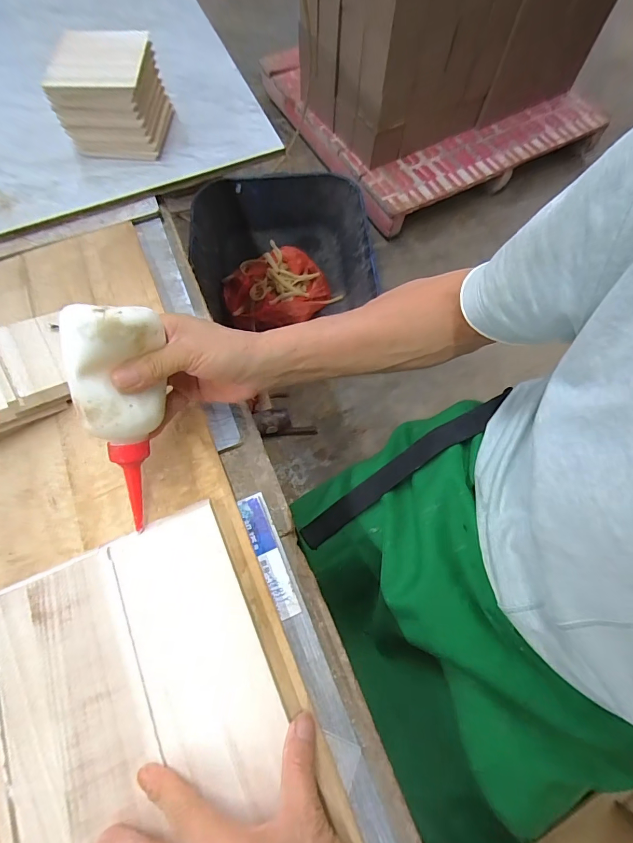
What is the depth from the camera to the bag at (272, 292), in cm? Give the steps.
Edges: (232, 324), (316, 264)
Real size across the view ≈ 32.6 cm
Size in the image = √((316 − 232)² + (324 − 264)²) = 103 px
Focal length ≈ 380 px
Depth = focal length × real size / size in the image = 380 × 32.6 / 103 = 120.3 cm
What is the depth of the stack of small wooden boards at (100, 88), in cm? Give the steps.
Edges: (46, 95), (168, 95)
Real size across the view ≈ 14.2 cm
Size in the image = 168 − 46 = 122 px
Depth = focal length × real size / size in the image = 380 × 14.2 / 122 = 44.2 cm
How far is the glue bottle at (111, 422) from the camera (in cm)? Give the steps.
Edges: (137, 306), (137, 531)
Real size across the view ≈ 16.9 cm
Size in the image = 531 − 306 = 225 px
Depth = focal length × real size / size in the image = 380 × 16.9 / 225 = 28.5 cm
